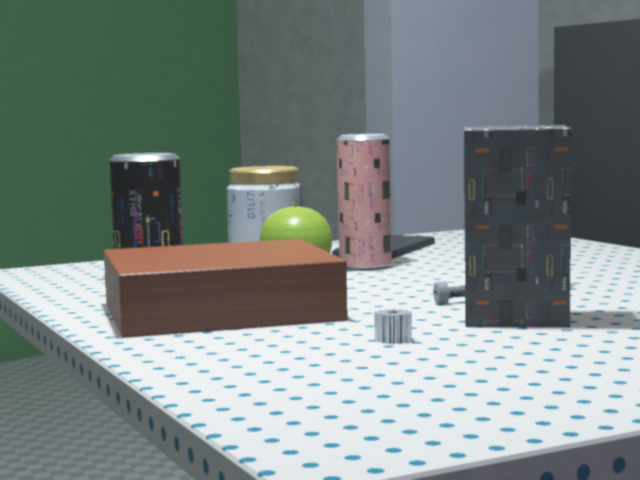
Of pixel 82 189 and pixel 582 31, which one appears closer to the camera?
pixel 582 31

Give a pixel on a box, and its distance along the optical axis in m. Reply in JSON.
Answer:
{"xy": [223, 287], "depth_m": 0.867}

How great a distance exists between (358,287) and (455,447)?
0.482 m

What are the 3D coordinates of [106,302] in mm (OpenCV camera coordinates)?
(-183, 54, 986)

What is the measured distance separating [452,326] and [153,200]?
1.126ft

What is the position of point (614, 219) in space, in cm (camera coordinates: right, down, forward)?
(36.6, -2.5, 143.2)

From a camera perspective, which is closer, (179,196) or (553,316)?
(553,316)

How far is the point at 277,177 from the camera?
1204mm

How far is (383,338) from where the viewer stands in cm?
81.4

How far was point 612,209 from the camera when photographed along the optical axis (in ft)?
4.704

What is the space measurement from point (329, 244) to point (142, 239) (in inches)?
7.11

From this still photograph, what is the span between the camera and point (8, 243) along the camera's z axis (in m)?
4.169

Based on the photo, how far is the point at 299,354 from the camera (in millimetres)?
785

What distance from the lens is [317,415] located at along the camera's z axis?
63.5 centimetres

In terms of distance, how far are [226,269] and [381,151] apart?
0.315 meters

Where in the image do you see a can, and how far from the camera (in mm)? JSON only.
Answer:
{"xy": [146, 200], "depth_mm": 1071}

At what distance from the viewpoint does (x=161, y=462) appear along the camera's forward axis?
3.002 metres

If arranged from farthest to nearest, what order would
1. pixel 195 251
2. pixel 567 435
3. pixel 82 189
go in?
1. pixel 82 189
2. pixel 195 251
3. pixel 567 435

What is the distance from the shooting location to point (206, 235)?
15.795 ft
